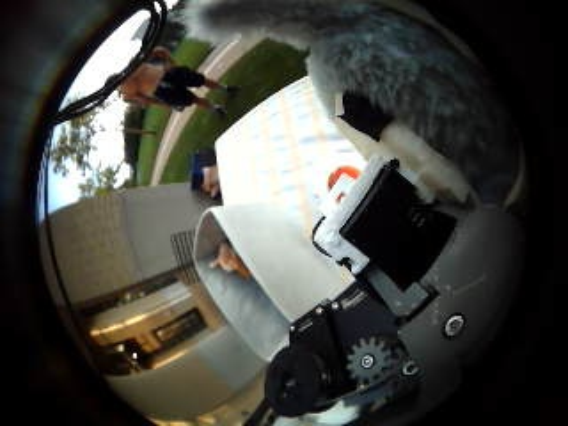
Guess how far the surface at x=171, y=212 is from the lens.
41.8 in.
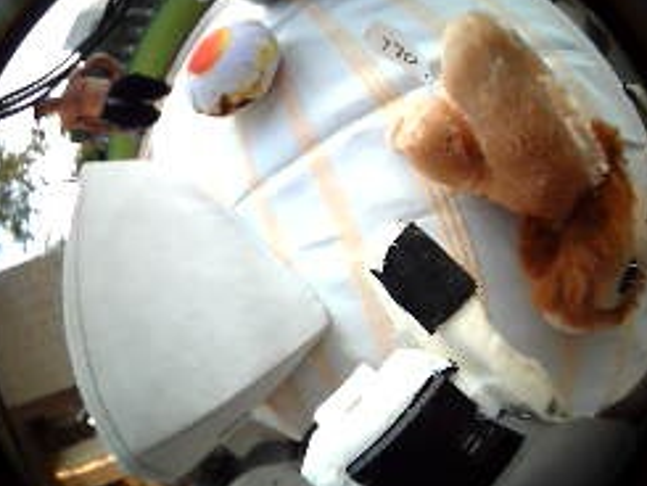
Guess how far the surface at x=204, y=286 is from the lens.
4.5 in.
